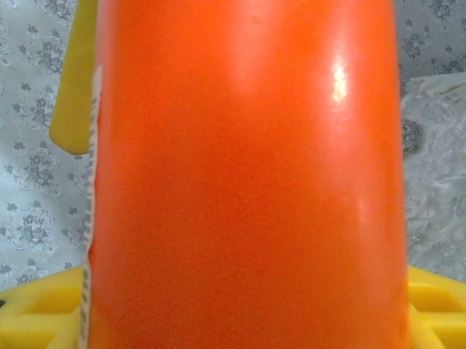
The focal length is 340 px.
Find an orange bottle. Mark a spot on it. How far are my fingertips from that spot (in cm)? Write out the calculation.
Where the fingertips would meet: pixel (245, 269), depth ≈ 9.3 cm
Orange bottle: pixel (249, 228), depth ≈ 4.5 cm
Ahead = object depth − fingertip depth = 4.5 − 9.3 = -4.8 cm
Right of the fingertips ≈ 0.0 cm
Down from the fingertips ≈ -2.3 cm
Distance = √(ahead² + right² + down²) = √((-4.8)² + 0.0² + (-2.3)²) = 5.3 cm
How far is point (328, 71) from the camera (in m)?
0.048
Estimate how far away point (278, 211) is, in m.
0.045
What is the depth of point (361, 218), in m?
0.048
